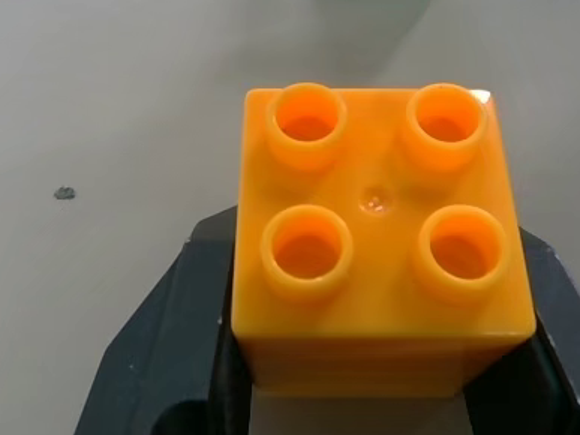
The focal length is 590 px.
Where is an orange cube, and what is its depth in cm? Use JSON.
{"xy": [381, 284], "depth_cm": 6.8}
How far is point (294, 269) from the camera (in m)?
0.071
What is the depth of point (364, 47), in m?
0.140
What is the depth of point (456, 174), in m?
0.075
